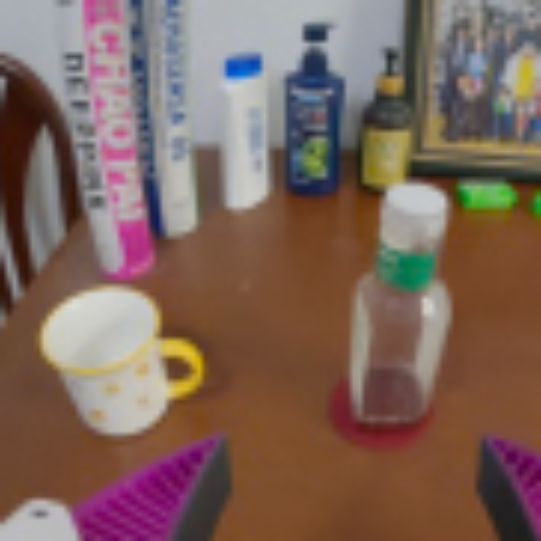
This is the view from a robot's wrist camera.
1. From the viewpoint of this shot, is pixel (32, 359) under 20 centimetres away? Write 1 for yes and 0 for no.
0
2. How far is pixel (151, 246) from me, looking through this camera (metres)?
roughly 0.604 metres
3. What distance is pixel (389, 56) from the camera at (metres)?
roughly 0.631 metres
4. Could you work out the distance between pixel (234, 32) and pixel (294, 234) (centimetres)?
roughly 35.9 centimetres
